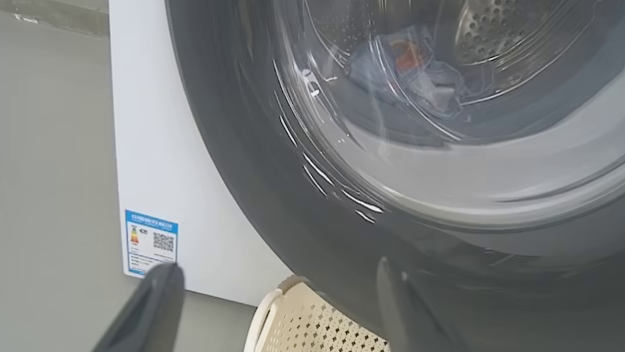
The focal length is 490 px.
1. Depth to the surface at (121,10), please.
42.1cm
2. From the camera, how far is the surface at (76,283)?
60.2cm
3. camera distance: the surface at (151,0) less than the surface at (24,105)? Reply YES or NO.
YES
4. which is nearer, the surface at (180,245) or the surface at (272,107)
the surface at (272,107)
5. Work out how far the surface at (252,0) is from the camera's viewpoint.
38.9cm
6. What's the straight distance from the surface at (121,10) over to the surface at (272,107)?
15.8cm
